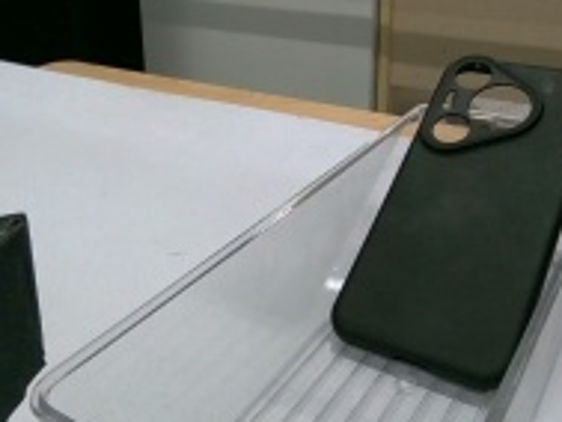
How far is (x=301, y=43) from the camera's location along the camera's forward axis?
1.682 meters

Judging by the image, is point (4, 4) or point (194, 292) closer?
point (194, 292)

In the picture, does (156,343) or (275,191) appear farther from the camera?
(275,191)

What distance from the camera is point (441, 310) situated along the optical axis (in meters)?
0.259

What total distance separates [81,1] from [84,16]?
3.9cm

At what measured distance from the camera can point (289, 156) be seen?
0.467 m

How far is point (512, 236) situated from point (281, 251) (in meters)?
0.100

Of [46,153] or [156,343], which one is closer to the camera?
[156,343]

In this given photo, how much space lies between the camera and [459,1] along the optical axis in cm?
146.1

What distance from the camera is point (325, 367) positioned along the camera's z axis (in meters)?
0.264

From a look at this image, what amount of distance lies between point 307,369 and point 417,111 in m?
0.145

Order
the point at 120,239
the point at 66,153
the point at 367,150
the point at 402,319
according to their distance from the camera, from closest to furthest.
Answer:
the point at 402,319
the point at 367,150
the point at 120,239
the point at 66,153

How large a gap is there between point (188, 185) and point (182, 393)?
0.769 feet

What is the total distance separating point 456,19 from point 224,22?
25.30 inches

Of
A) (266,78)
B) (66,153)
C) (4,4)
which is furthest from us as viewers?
(266,78)

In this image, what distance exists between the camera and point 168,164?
0.457 m

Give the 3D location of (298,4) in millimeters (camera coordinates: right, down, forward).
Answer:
(47, -530, 1644)

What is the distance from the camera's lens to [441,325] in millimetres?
255

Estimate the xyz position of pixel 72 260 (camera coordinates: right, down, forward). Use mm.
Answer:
(-111, 26, 346)

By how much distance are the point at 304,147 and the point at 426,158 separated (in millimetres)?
187

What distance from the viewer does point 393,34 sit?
1.582m

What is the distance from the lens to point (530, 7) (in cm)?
138.9

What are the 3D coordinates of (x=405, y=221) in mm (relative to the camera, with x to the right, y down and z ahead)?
(56, 5, 287)
